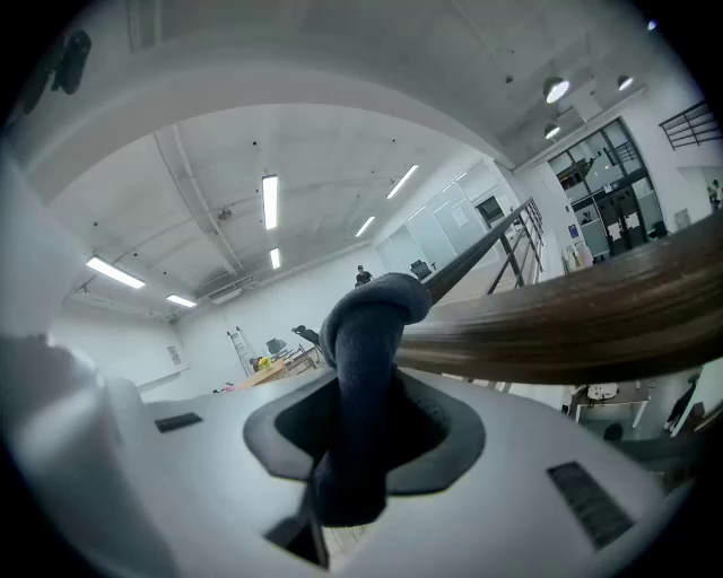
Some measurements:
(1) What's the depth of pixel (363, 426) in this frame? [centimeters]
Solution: around 9.7 centimetres
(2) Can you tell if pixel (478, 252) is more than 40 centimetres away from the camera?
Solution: yes
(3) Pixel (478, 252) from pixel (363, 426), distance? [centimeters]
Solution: around 96.3 centimetres
